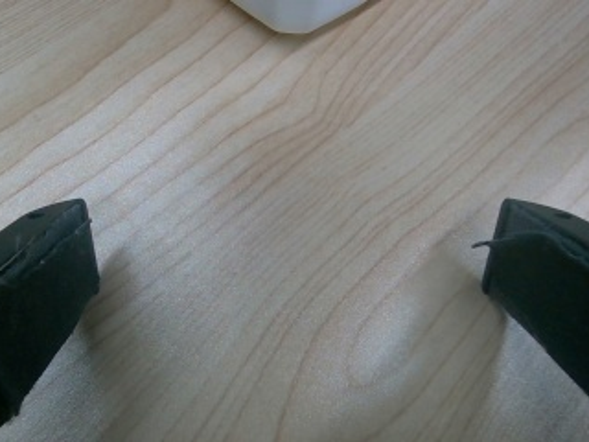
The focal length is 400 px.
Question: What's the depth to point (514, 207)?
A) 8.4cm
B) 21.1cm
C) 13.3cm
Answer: A)

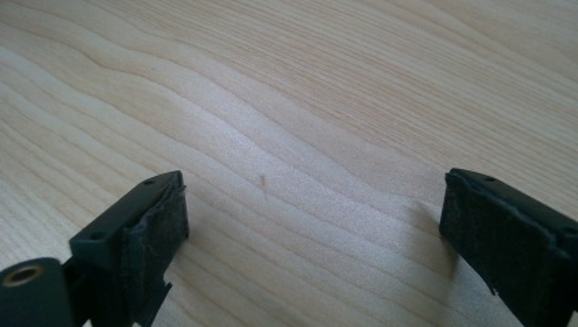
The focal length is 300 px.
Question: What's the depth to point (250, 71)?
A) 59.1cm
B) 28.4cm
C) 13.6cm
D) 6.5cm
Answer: C)

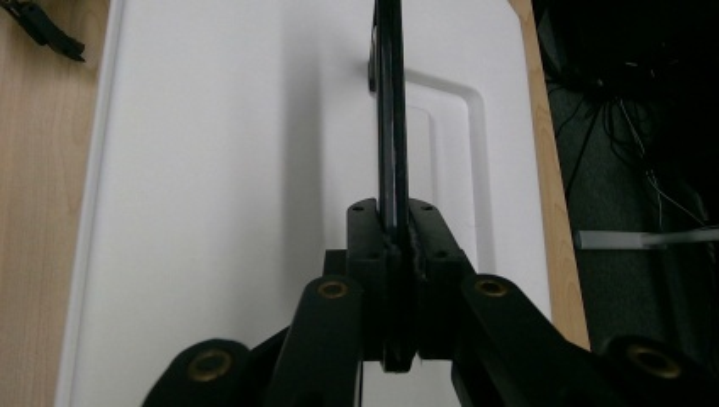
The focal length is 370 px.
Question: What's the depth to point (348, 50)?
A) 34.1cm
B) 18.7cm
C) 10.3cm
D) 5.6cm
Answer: A)

